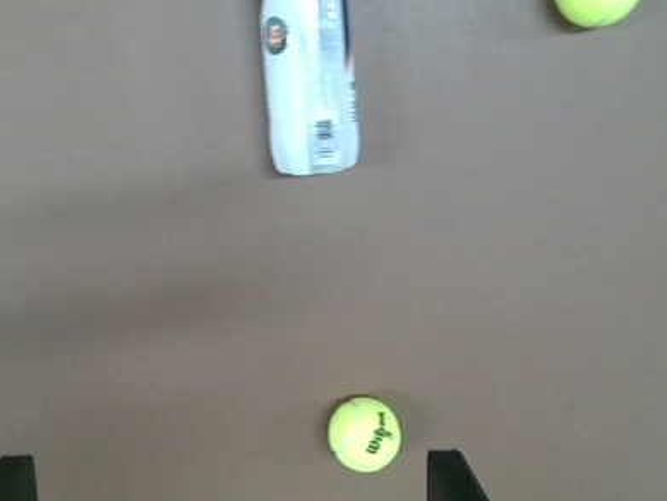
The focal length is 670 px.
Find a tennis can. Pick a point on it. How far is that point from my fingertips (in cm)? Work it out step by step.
Where the fingertips would meet: pixel (233, 462), depth ≈ 16.4 cm
Tennis can: pixel (306, 40), depth ≈ 52.8 cm
Forward = object depth − fingertip depth = 52.8 − 16.4 = 36.4 cm
Right of the fingertips ≈ 3.4 cm
Down from the fingertips ≈ -20.3 cm
Total distance = √(forward² + right² + down²) = √(36.4² + 3.4² + (-20.3)²) = 41.8 cm
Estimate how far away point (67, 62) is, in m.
0.60
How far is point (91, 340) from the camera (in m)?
0.66
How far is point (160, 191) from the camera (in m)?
0.62
